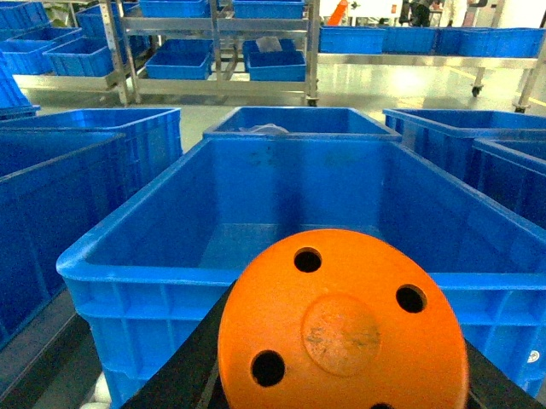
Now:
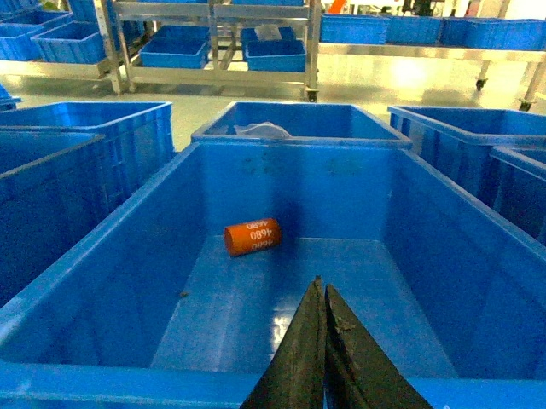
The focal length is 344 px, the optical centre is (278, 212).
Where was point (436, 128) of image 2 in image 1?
[424, 125]
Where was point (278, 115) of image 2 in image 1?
[280, 118]
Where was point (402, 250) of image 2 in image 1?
[393, 231]
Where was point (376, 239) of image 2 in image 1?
[371, 224]
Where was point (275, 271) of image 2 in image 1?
hidden
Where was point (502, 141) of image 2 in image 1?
[482, 133]
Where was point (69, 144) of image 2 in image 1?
[95, 141]
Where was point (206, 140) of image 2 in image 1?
[216, 136]
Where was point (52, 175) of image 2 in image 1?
[83, 165]
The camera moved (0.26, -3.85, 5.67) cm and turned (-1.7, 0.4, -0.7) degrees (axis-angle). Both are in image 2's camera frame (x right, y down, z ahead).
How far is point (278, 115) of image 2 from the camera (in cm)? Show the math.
Match in image 1: (280, 118)
Lens distortion: small
With the camera's turn undone = (280, 118) rotated by (1.7, -0.4, 0.7) degrees = (279, 107)
Parallax in y = 107 - 115 = -8 px, too small to triangulate
Depth ~ 95.8 cm
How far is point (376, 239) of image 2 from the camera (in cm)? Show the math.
Match in image 1: (371, 224)
Lens distortion: small
With the camera's turn undone = (371, 224) rotated by (1.7, -0.4, 0.7) degrees = (368, 215)
Parallax in y = 215 - 239 = -24 px
Pixels from centre = 215 - 212 = 3 px
Depth = (focal length * move down - pixels from centre * move ahead) / parallax = (344 * (-3.85) - 3 * 5.67) / (-24) = (-1324.4 - 17.01) / (-24) = -1341.41 / (-24) = 55.9 cm
